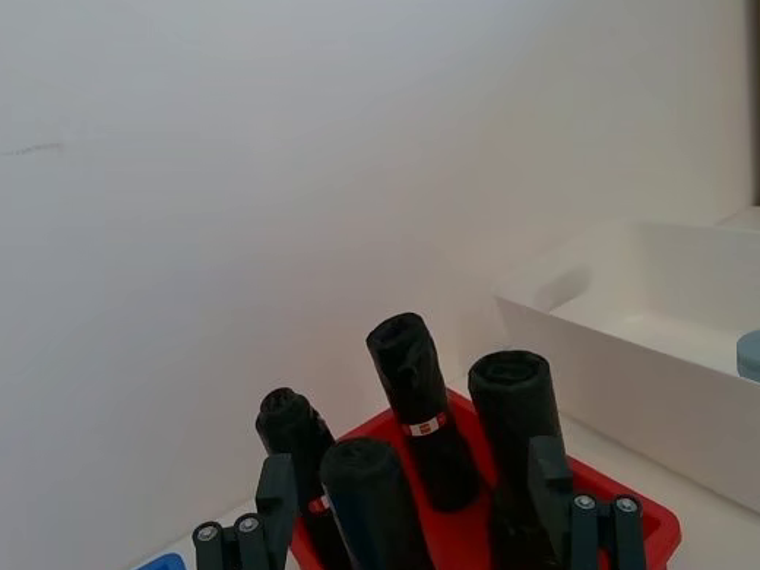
Find the true width of the black roll seen at 401,345. I need it in inches. Format: JSON
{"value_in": 1.5}
The black roll seen at 401,345 — real length? I need it in inches. Format: JSON
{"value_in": 6.2}
I want to know how far the black roll seen at 401,345 is from the camera. I need it in inches. Format: JSON
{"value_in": 15.4}
